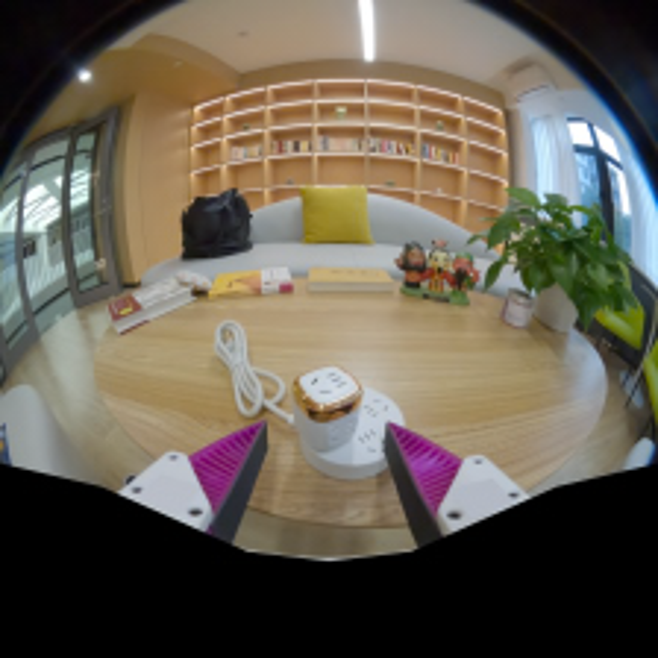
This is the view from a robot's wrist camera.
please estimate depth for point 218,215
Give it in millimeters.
about 1029 mm
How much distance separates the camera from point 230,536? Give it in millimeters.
about 68 mm
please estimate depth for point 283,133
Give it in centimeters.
about 233.3 cm
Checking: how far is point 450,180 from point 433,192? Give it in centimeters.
about 35.3 cm
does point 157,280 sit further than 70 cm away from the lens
yes
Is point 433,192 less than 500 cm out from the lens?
yes
